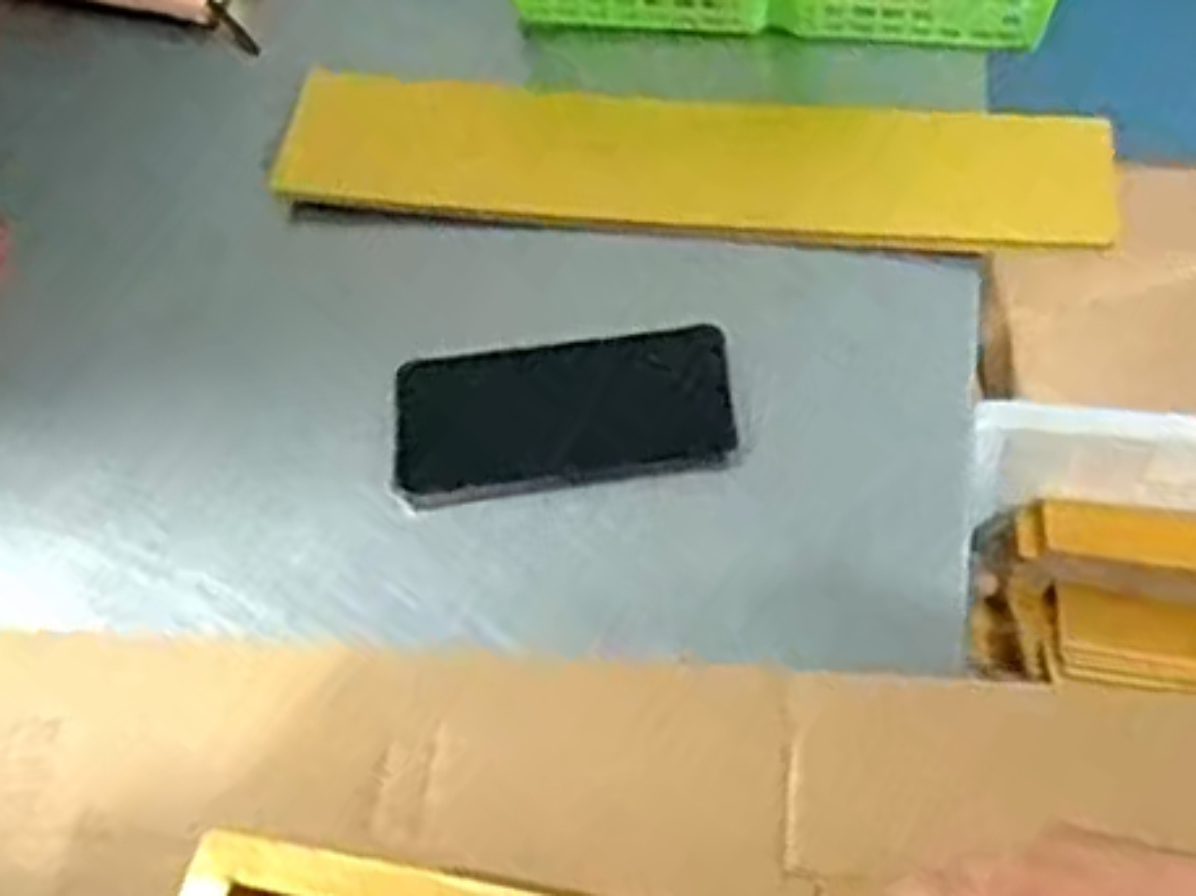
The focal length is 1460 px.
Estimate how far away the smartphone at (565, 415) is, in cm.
69.0
